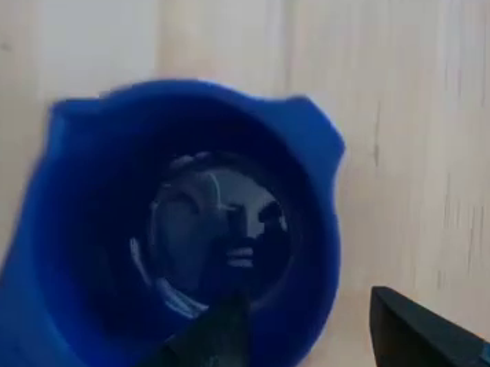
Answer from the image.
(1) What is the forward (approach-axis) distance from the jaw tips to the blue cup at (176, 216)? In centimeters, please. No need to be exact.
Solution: 4
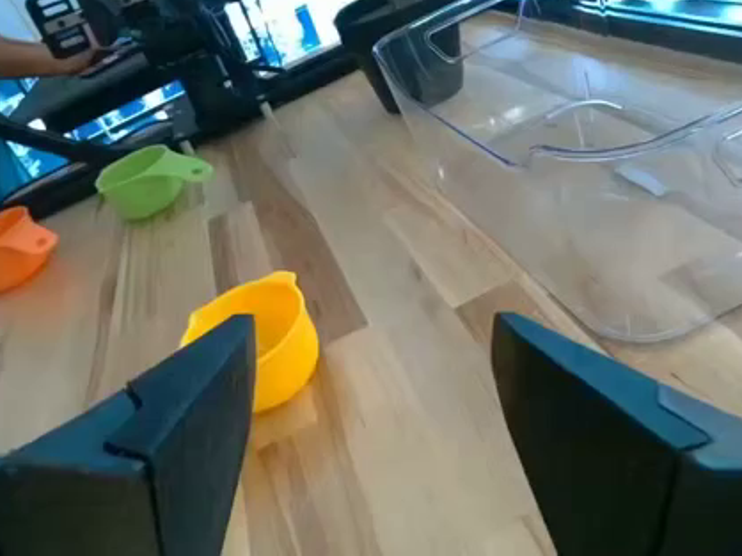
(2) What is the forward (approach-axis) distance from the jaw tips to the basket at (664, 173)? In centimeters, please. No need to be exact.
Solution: 11
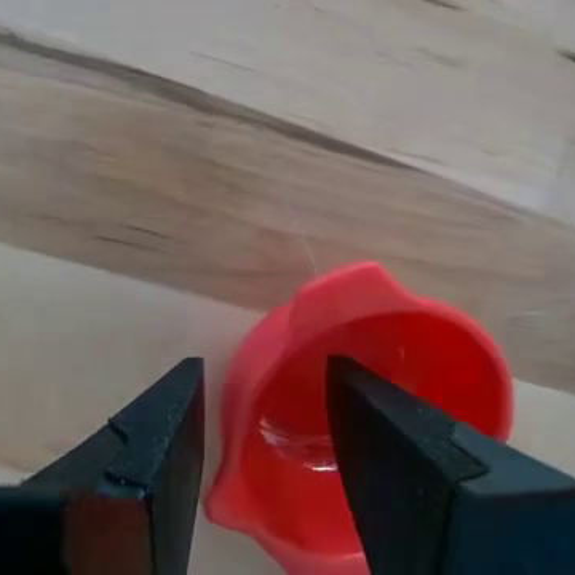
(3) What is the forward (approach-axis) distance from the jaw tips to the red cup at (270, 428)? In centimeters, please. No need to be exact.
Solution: 1
